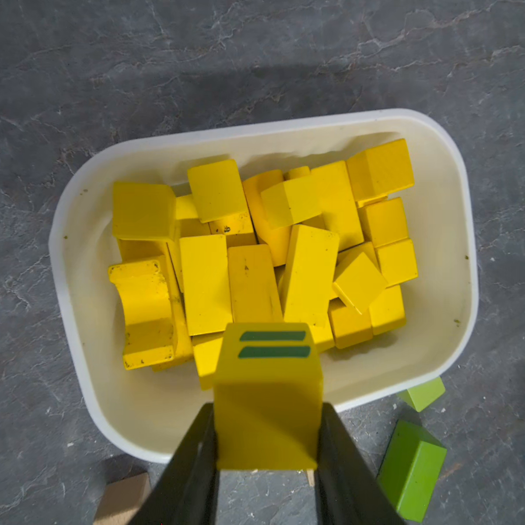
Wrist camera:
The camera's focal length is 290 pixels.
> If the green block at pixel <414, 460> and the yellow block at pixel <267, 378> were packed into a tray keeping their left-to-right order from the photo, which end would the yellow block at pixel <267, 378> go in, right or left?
Left.
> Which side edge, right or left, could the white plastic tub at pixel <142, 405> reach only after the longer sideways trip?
Right.
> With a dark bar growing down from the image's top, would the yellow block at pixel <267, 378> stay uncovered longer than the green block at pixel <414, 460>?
No.
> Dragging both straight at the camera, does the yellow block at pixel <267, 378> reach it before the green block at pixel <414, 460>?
Yes.
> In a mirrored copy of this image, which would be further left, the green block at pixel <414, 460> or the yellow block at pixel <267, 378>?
The green block.
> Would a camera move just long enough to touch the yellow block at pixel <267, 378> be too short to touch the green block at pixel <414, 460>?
Yes.
